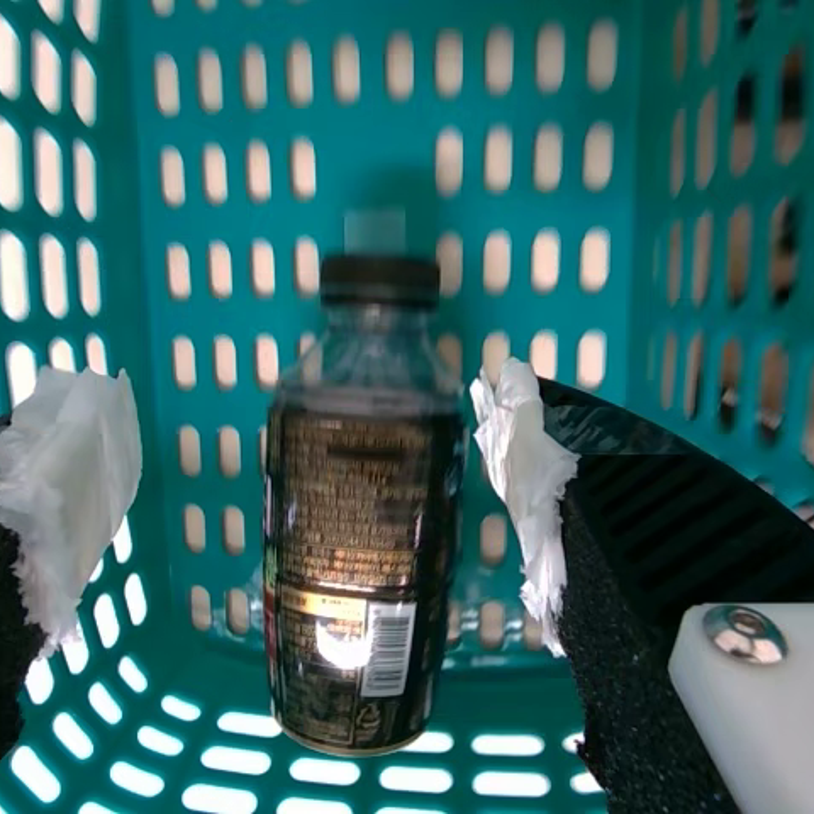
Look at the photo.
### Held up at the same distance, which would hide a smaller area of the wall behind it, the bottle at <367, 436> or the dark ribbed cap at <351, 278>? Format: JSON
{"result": "the dark ribbed cap"}

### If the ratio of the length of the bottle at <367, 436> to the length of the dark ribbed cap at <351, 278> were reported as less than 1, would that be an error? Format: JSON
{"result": "yes"}

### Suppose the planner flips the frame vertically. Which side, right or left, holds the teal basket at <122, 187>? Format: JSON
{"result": "left"}

